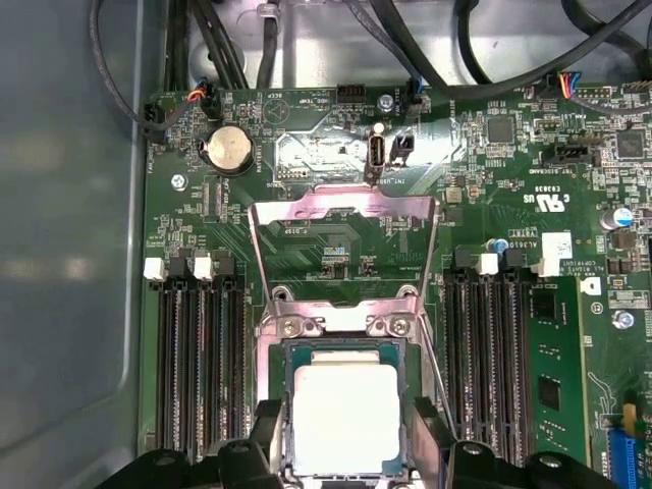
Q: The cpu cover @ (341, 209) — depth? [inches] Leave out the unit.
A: 7.1
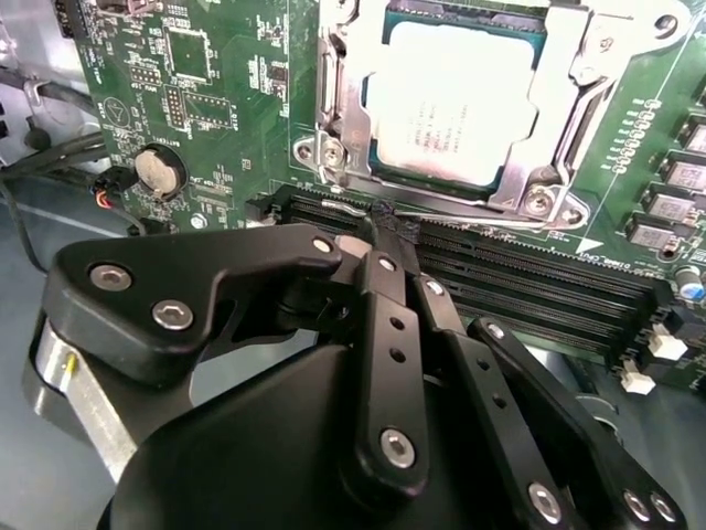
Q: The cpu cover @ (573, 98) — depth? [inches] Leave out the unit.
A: 4.6
